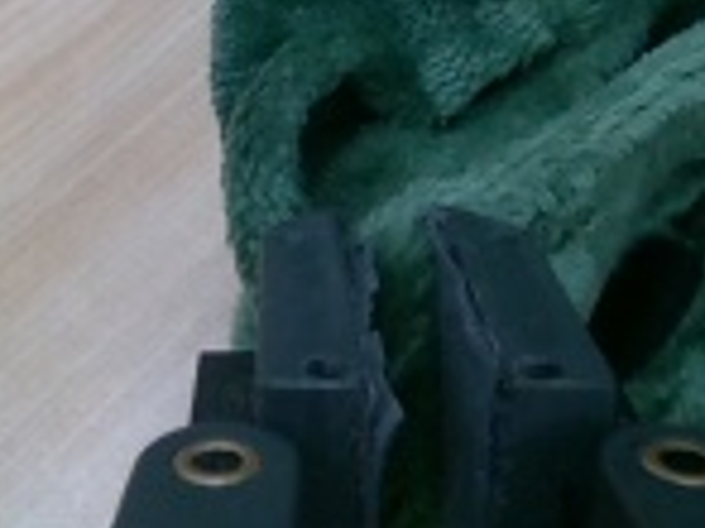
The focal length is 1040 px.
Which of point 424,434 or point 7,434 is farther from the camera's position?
point 7,434

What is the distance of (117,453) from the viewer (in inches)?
7.71

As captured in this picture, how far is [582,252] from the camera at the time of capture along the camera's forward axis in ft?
0.334

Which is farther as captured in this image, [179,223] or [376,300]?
[179,223]

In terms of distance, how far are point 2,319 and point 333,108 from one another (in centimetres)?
11.7

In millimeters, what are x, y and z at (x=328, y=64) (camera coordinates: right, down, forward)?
(-3, -21, 108)

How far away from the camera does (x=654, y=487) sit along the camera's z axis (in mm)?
70

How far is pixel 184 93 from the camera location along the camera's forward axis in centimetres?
22.8

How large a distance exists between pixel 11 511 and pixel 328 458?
0.134 m

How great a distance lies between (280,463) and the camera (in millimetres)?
71

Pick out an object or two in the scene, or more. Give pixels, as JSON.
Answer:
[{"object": "cloth", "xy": [606, 74]}]

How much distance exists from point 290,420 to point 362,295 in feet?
0.057

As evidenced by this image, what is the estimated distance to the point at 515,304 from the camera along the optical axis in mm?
84

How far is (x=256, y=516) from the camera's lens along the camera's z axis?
0.215 feet

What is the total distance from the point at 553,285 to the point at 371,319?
15 millimetres

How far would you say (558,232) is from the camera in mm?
99

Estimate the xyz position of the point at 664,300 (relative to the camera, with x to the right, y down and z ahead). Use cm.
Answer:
(5.1, 0.6, 17.4)

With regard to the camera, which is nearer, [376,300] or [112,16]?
[376,300]
